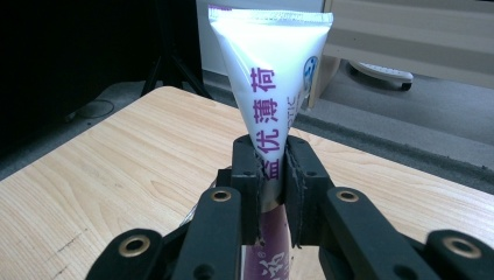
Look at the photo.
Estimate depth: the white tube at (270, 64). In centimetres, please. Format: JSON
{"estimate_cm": 8.2}

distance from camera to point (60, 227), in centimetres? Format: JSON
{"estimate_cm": 25.7}

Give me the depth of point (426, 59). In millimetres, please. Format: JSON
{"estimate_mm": 1026}

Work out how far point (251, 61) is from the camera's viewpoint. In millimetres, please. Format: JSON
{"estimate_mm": 82}

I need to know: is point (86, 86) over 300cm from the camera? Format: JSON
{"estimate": false}

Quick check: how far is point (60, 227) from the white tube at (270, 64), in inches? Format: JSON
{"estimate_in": 11.4}

